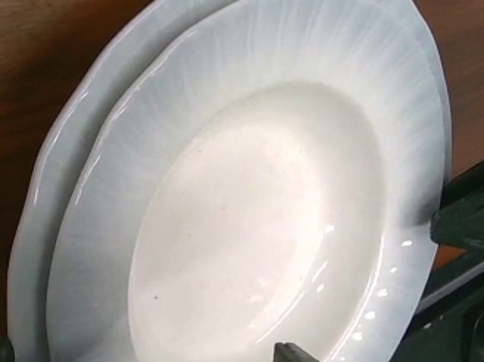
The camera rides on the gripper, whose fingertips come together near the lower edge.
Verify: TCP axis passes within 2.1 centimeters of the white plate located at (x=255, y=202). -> No.
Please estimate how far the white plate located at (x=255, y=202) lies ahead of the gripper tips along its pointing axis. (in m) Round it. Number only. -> 0.08
